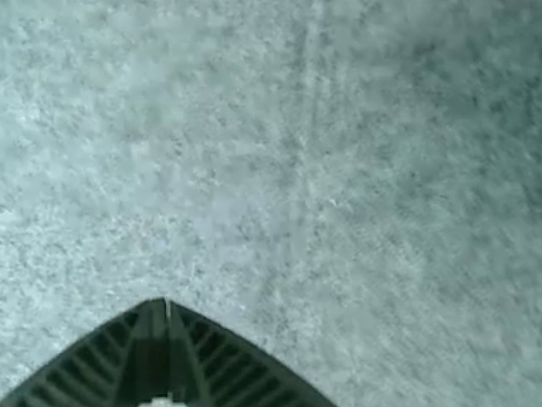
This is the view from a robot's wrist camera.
point (44, 71) observed depth: 20.1 cm.
dist point (134, 356) to point (460, 175): 11.9 cm.
further back: point (134, 356) or point (382, 101): Point (382, 101).
estimated depth of point (161, 116): 20.0 cm.
depth of point (371, 342): 20.6 cm.
point (537, 180) depth from viewpoint: 19.7 cm.
point (460, 175) observed depth: 19.8 cm.
